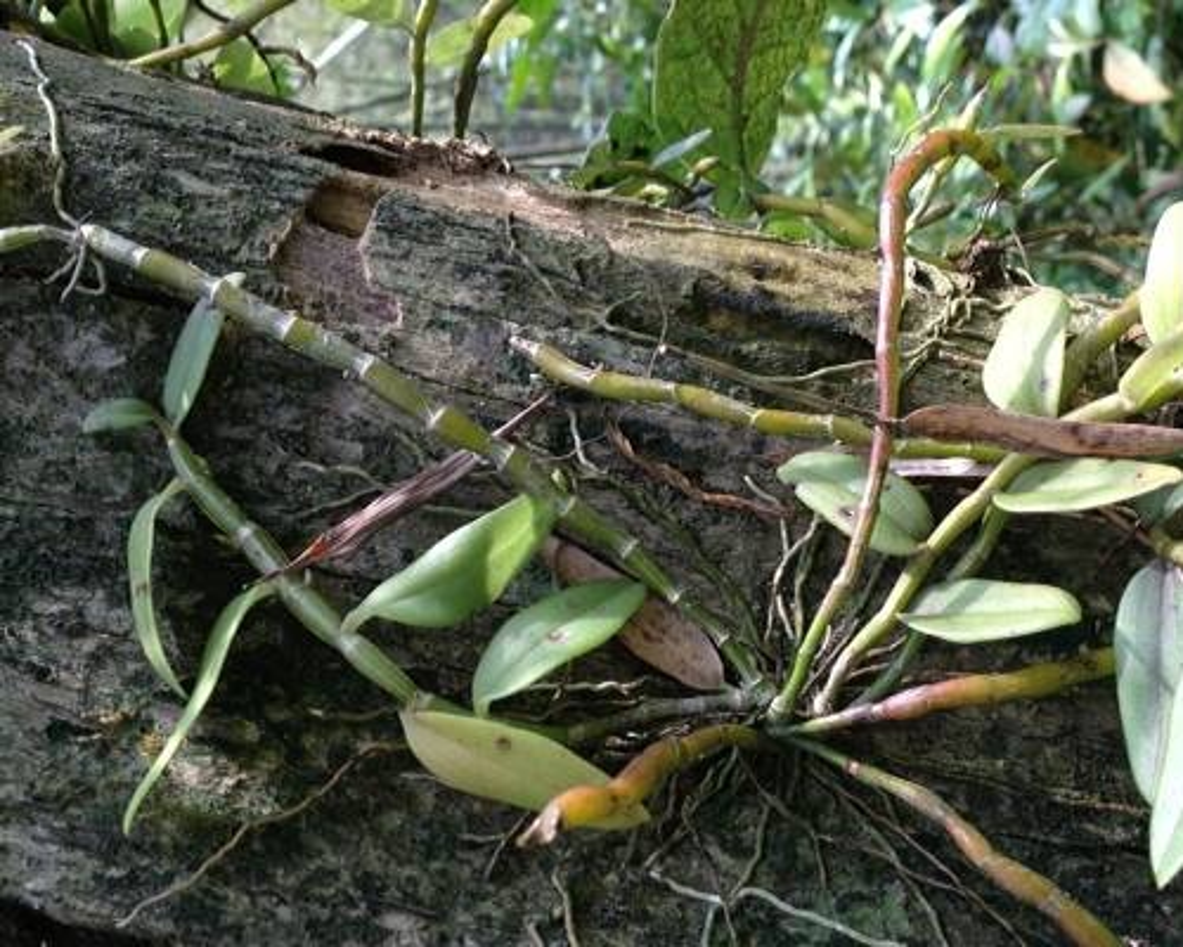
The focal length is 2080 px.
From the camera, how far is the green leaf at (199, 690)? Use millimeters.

Somewhere near 606 millimeters.

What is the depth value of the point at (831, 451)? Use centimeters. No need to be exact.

That's 64 centimeters.

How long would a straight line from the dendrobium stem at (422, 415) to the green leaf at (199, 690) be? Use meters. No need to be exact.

It's about 0.10 meters.

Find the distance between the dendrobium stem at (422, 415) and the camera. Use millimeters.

Roughly 624 millimeters.

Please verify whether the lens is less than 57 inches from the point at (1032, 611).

Yes.

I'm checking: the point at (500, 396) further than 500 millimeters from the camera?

Yes.

